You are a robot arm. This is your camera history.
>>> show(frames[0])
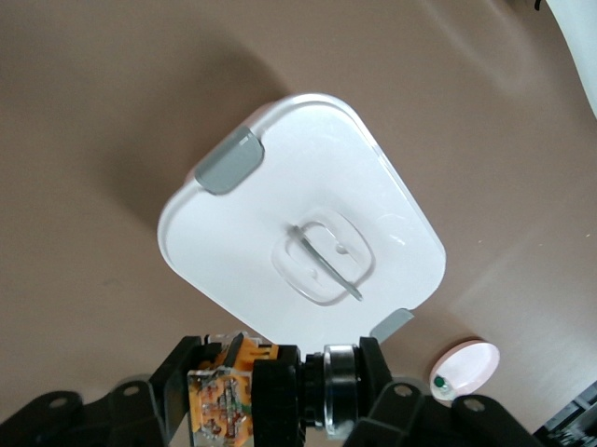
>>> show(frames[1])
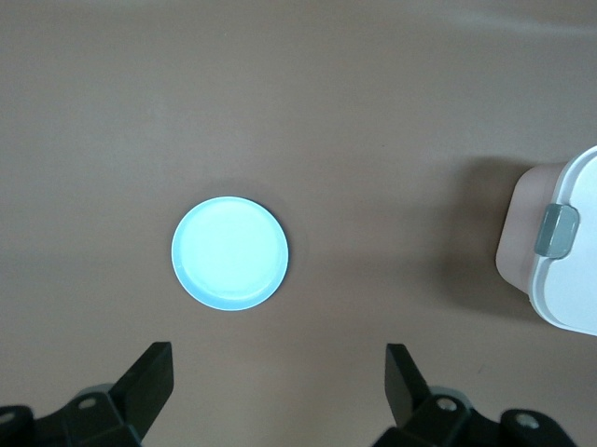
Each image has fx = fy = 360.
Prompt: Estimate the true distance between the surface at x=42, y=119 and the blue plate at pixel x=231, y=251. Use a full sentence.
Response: Taking depth into account, the surface at x=42, y=119 and the blue plate at pixel x=231, y=251 are 36.2 cm apart.

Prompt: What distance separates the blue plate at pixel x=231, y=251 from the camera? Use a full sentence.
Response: The camera is separated from the blue plate at pixel x=231, y=251 by 58.7 cm.

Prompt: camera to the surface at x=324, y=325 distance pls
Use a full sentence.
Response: In this image, the depth of the surface at x=324, y=325 is roughly 61.0 cm.

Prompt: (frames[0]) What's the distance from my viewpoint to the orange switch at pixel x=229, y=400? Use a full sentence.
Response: The orange switch at pixel x=229, y=400 is at a depth of 13.0 cm.

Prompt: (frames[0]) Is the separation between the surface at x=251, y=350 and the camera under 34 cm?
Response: Yes.

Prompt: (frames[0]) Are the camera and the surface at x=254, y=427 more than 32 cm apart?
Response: No.

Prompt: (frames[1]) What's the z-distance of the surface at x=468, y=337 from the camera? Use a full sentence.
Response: The distance between the lens and the surface at x=468, y=337 is 61.3 cm.

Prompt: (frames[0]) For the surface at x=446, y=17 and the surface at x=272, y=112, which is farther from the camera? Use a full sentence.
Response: As for the surface at x=446, y=17 and the surface at x=272, y=112, the farther away is the surface at x=446, y=17.

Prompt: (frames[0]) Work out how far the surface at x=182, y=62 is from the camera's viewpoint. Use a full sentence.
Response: In camera coordinates, the surface at x=182, y=62 has a depth of 41.0 cm.

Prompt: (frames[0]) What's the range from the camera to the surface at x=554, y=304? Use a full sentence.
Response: The camera's distance to the surface at x=554, y=304 comes out to 84.4 cm.

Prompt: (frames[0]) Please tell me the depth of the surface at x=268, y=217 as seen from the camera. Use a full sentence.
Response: The surface at x=268, y=217 appears at a camera distance of 35.8 cm.

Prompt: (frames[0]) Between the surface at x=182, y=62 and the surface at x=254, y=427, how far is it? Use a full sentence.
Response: The real-world distance between the surface at x=254, y=427 and the surface at x=182, y=62 is approximately 40.2 cm.

